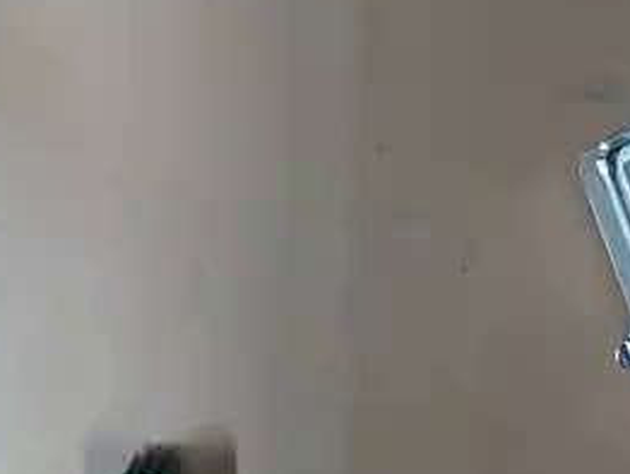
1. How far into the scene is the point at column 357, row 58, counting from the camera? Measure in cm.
65 centimeters
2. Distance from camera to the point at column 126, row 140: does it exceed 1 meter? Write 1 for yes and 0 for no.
0
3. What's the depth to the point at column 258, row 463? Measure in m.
0.67 meters
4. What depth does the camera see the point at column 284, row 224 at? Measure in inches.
26 inches
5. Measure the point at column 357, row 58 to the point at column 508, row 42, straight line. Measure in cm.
11 centimeters
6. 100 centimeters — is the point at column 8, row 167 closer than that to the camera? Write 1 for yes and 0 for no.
1
